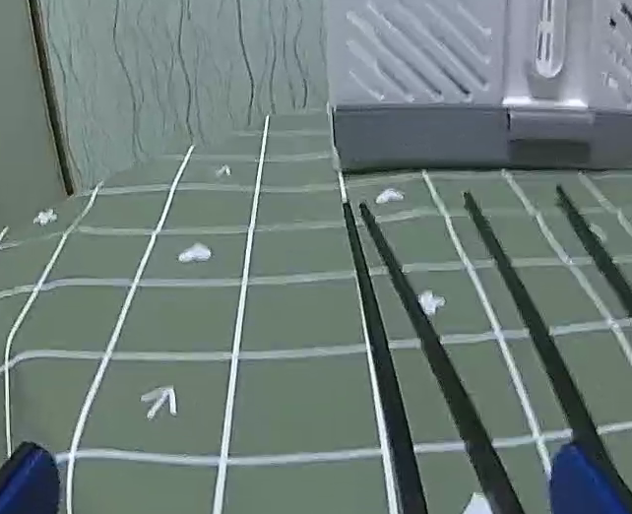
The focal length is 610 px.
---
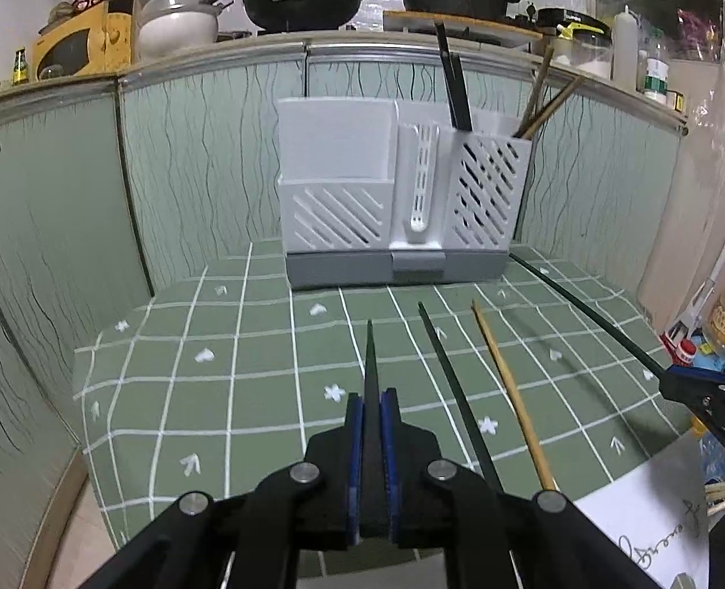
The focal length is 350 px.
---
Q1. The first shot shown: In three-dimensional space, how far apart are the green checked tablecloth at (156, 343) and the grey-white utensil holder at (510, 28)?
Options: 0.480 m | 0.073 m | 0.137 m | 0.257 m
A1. 0.257 m

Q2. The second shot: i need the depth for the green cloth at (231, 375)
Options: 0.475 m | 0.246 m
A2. 0.246 m

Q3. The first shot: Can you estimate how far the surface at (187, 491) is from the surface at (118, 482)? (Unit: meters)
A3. 0.022 m

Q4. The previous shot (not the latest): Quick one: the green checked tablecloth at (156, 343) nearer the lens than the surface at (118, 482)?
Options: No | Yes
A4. No

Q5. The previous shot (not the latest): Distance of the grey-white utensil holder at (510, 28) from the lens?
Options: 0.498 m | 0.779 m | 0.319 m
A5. 0.319 m

